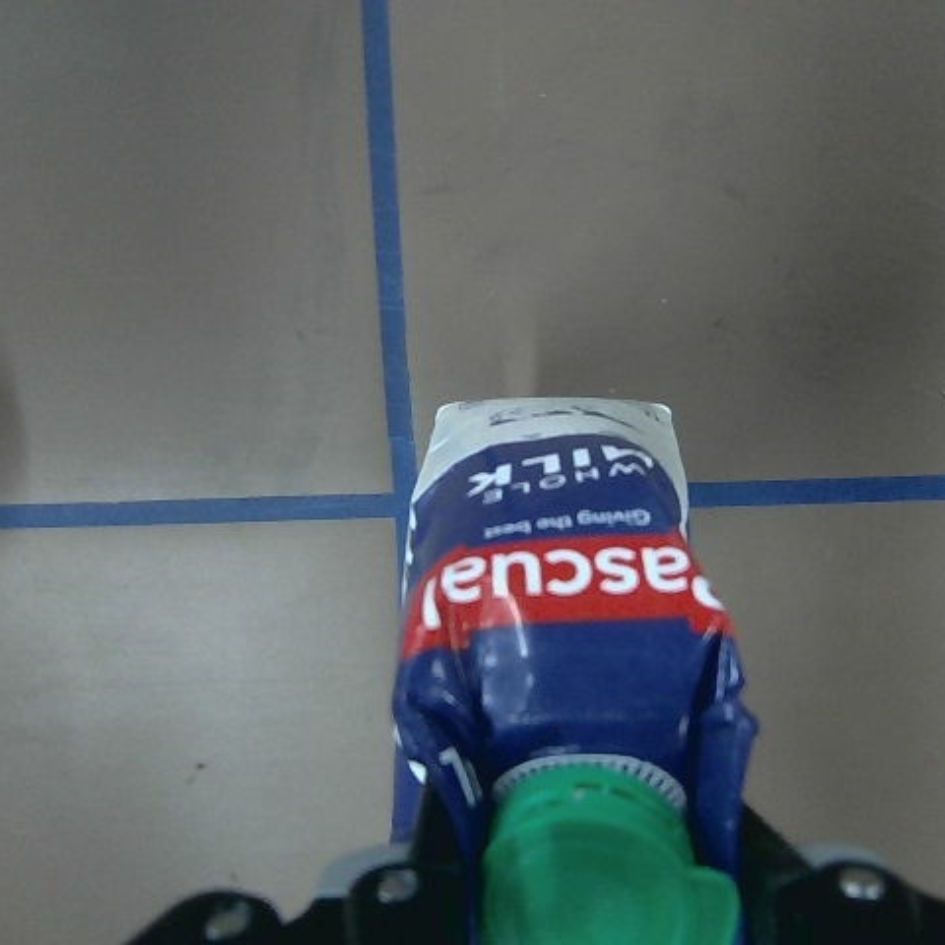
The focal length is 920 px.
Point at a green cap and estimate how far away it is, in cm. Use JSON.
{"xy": [587, 855], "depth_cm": 12.5}
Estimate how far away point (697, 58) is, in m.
0.333
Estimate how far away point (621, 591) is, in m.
0.155
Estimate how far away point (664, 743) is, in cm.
14.3
